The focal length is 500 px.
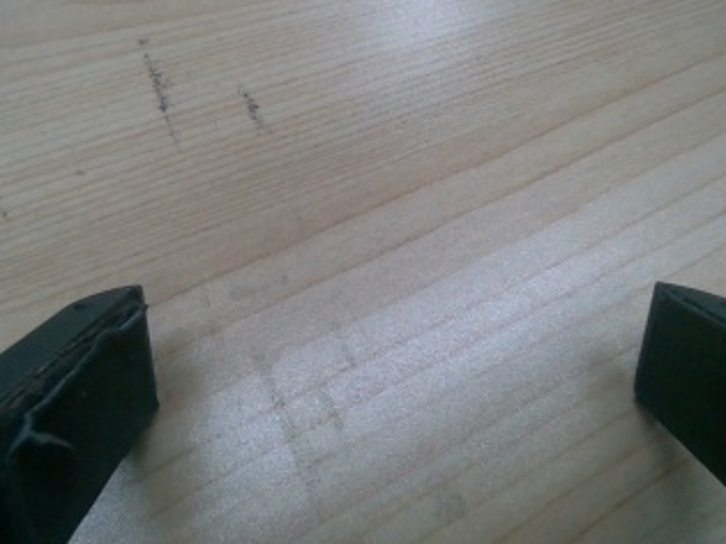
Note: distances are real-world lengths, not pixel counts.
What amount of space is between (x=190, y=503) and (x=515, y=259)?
0.081 meters

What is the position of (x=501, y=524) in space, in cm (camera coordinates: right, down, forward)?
(2.4, 4.4, 8.7)

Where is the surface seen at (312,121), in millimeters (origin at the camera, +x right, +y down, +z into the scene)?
(-13, -38, 127)

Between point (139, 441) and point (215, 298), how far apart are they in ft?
0.102

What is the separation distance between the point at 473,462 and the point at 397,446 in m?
0.014

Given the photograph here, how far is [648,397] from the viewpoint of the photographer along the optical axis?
95 millimetres

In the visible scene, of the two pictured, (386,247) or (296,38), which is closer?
(386,247)

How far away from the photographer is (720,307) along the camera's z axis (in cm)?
6.8

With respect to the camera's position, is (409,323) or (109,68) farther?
(109,68)

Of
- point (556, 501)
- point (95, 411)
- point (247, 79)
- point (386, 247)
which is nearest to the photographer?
point (95, 411)

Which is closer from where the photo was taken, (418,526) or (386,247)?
(418,526)

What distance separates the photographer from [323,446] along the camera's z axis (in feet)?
0.301

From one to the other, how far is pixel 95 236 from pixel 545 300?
0.100 meters

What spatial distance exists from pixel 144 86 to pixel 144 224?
0.144 feet

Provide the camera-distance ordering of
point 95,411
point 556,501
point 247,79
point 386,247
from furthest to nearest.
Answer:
point 247,79 > point 386,247 > point 556,501 > point 95,411

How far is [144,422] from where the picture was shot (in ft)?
0.285

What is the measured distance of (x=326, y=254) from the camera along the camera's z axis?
110 millimetres

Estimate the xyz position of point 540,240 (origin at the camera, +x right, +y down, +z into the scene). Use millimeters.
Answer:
(40, -7, 114)

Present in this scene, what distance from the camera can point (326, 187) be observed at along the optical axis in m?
0.118

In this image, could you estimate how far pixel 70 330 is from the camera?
0.068 meters

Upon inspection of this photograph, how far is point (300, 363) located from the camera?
0.324 ft

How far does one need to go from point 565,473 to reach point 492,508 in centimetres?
1.5

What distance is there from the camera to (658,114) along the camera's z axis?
0.432 feet
